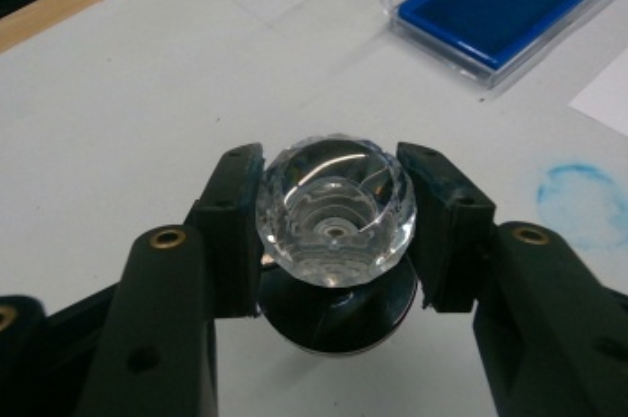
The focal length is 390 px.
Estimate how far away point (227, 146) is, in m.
0.245
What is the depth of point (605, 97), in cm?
22.6
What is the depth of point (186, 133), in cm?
25.5
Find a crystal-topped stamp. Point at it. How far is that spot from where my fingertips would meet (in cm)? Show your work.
Where the fingertips would meet: at (327, 184), depth: about 10.8 cm
Crystal-topped stamp: at (335, 221), depth: about 9.7 cm
Forward = object depth - fingertip depth = 9.7 - 10.8 = -1.1 cm
Right of the fingertips: about 0.2 cm
Down from the fingertips: about 1.0 cm
Straight-line distance = sqrt(forward^2 + right^2 + down^2) = sqrt((-1.1)^2 + 0.2^2 + 1.0^2) = 1.5 cm
